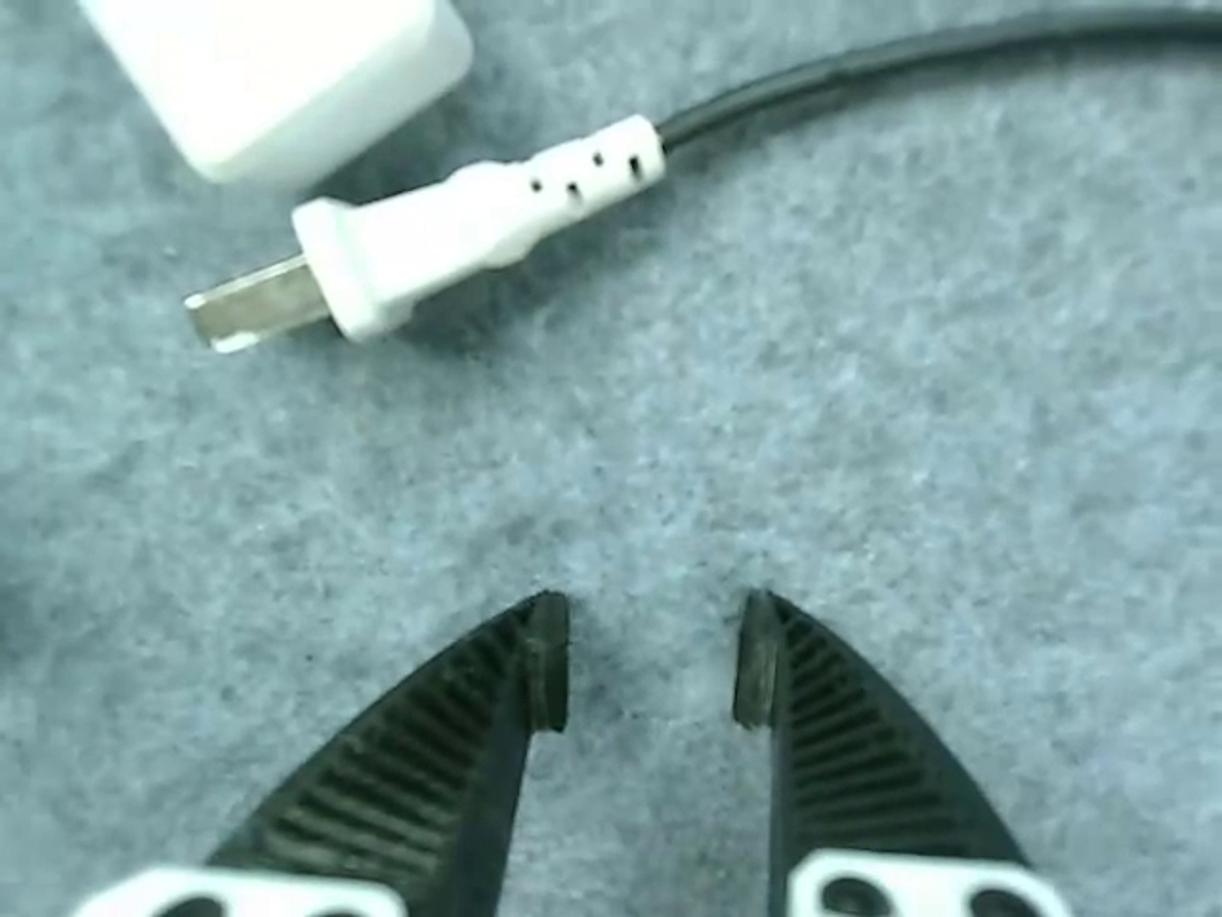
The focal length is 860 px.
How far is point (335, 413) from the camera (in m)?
0.113
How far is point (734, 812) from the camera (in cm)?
13.1
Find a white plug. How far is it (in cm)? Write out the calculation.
Pixel: (379, 256)
Endpoints: (190, 309), (642, 190)
Size in pixels = sqrt((642 - 190)**2 + (309 - 190)**2) = 467 px
Actual size ~ 5.2 cm
Depth = focal length * actual size / size in pixels = 860 * 5.2 / 467 = 9.6 cm
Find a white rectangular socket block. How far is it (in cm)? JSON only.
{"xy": [270, 90], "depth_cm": 8.2}
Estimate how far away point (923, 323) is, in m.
0.109
